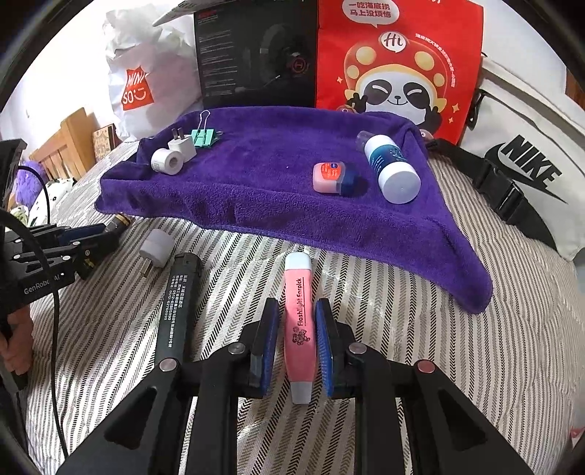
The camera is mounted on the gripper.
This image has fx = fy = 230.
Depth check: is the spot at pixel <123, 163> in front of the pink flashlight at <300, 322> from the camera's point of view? no
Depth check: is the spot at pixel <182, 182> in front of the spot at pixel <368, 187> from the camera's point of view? yes
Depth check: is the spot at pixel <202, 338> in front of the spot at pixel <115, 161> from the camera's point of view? yes
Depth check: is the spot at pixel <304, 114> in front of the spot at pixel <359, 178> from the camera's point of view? no
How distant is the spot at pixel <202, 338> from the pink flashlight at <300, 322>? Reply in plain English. Going straight from the pink flashlight at <300, 322> to the spot at pixel <202, 338> covers 5.8 centimeters.
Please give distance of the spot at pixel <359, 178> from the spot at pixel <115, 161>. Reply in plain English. The distance of the spot at pixel <359, 178> from the spot at pixel <115, 161> is about 41.5 centimeters.
